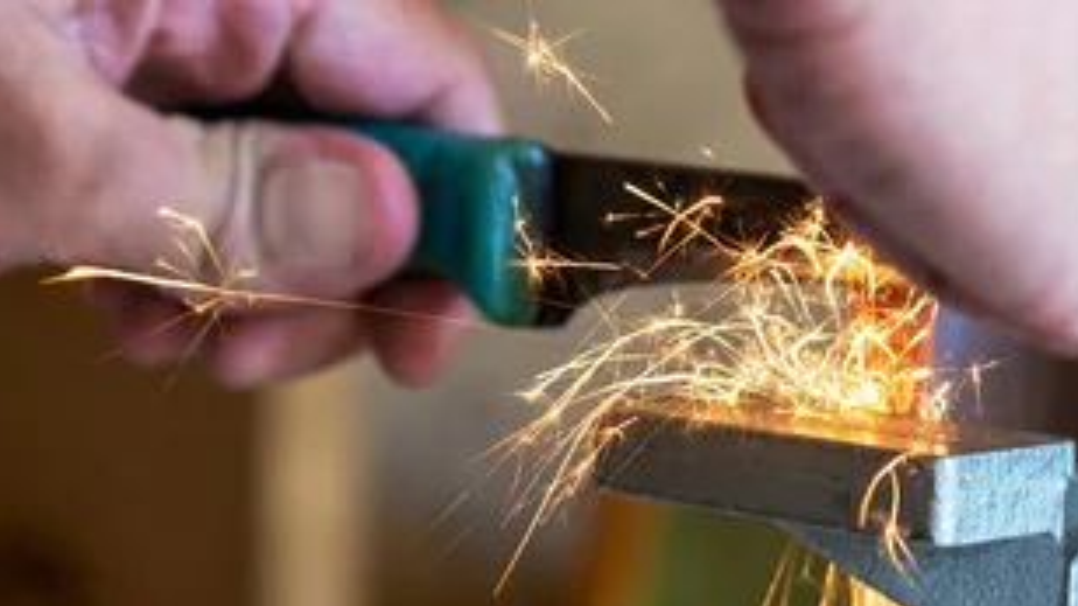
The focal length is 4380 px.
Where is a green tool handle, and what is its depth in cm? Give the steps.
Location: (456, 204)
Edges: (190, 110), (565, 310)
Span in pixels = √((565 − 190)² + (310 − 110)²) = 425 px
Real span ≈ 9.5 cm
Distance = focal length × real span / span in pixels = 4380 × 9.5 / 425 = 97.9 cm
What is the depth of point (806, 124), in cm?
67.0
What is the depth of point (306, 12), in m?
1.011
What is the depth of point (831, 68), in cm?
66.0
